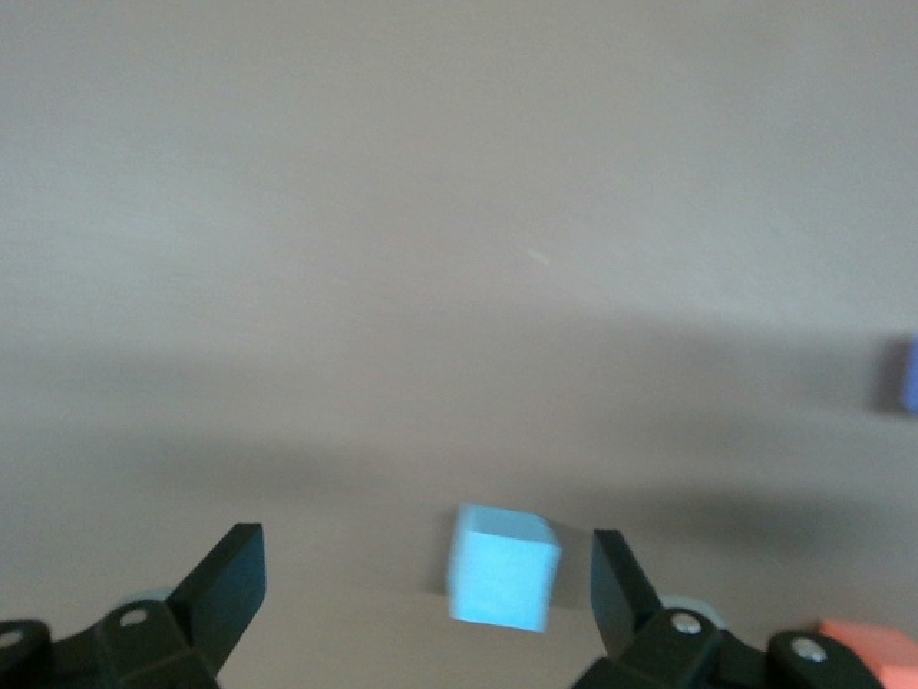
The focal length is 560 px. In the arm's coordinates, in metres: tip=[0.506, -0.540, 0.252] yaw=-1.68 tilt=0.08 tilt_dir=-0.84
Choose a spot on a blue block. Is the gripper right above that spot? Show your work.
Blue block: pixel (505, 553)
Spot straight below the gripper: (432, 426)
Gap right in the picture ≈ 0.047 m
Gap up in the picture ≈ -0.078 m
Picture right, in the arm's axes = (cos(yaw), sin(yaw)) = (cos(-1.68), sin(-1.68)) = (-0.109, -0.994)
Picture up, in the arm's axes = (-sin(yaw), cos(yaw)) = (0.994, -0.109)
Move = gap right * picture right + gap up * picture up = 0.047 * (-0.109, -0.994) + (-0.078) * (0.994, -0.109) = (-0.083, -0.038) m
Target = tip + move = (0.506, -0.540) + (-0.083, -0.038) = (0.423, -0.578) m
Length of the move = sqrt((-0.083)^2 + (-0.038)^2) = 0.091 m
Lined up (within 0.02 m)? 0.091 >= 0.02, so no
